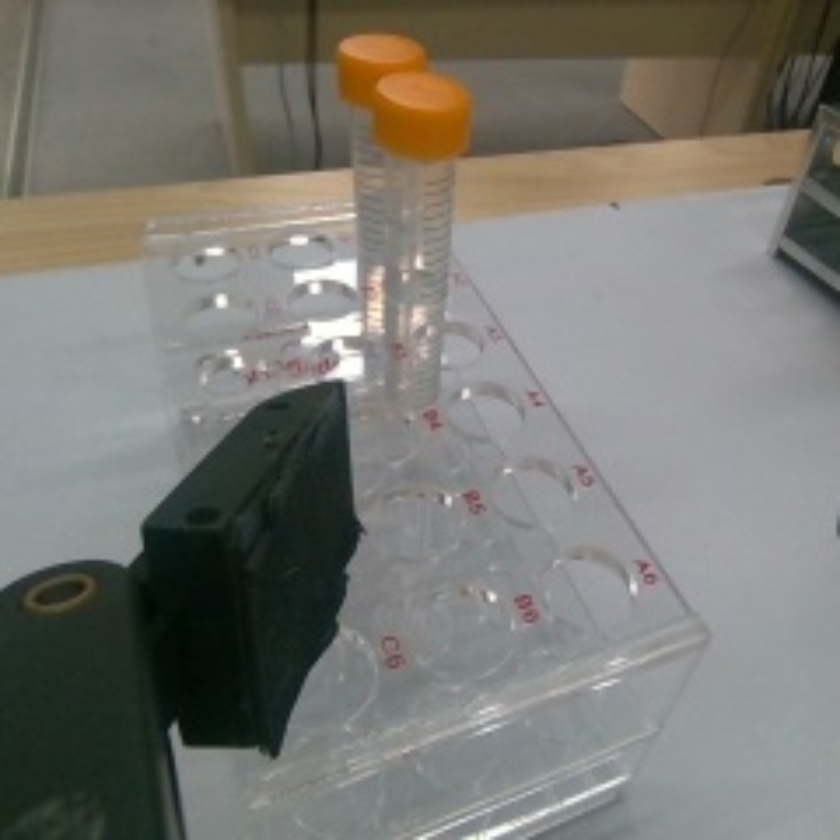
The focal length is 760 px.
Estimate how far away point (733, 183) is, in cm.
46.7
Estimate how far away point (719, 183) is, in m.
0.465
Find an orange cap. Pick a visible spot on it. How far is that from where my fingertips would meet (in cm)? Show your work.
Where the fingertips would meet: pixel (588, 433), depth ≈ 11.2 cm
Orange cap: pixel (421, 103), depth ≈ 15.6 cm
Ahead = object depth - fingertip depth = 15.6 - 11.2 = 4.4 cm
Right of the fingertips ≈ -3.0 cm
Down from the fingertips ≈ -6.7 cm
Straight-line distance = √(ahead² + right² + down²) = √(4.4² + (-3.0)² + (-6.7)²) = 8.6 cm
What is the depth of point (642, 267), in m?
0.347
